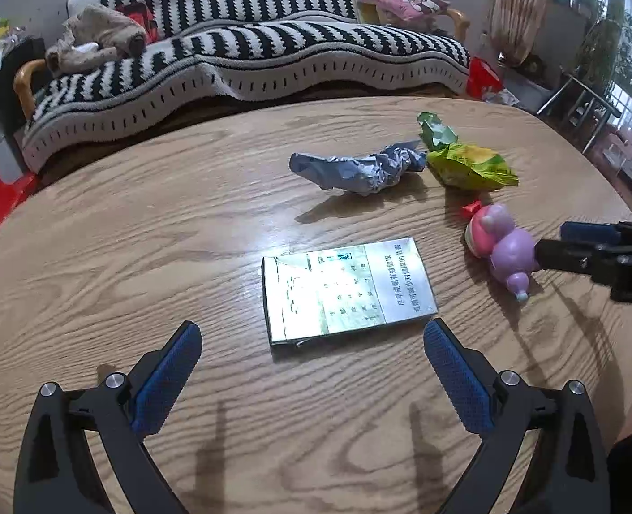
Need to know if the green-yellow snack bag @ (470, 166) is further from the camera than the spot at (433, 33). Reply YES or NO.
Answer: NO
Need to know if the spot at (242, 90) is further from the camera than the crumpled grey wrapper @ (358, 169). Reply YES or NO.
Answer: YES
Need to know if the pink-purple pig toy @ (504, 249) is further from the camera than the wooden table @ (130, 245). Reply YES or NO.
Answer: NO
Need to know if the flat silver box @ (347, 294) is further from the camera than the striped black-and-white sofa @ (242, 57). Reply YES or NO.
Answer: NO
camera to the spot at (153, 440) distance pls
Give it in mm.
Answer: approximately 111 mm
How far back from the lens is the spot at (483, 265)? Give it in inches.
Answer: approximately 7.6 in
